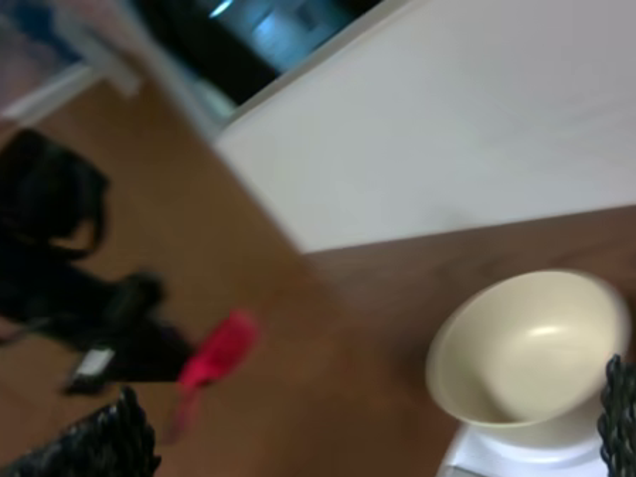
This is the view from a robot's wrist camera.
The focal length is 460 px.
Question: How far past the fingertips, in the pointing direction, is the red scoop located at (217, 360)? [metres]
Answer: 0.225 m

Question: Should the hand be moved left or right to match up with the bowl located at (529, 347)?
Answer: right

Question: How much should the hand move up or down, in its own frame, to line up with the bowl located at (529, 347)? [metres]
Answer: 0.206 m down

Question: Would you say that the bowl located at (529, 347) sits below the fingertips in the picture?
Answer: no

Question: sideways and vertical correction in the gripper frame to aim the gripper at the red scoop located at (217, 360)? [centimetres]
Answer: 11.6 cm to the left and 16.0 cm down

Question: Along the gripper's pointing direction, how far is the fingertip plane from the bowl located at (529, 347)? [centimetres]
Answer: 30.8 cm

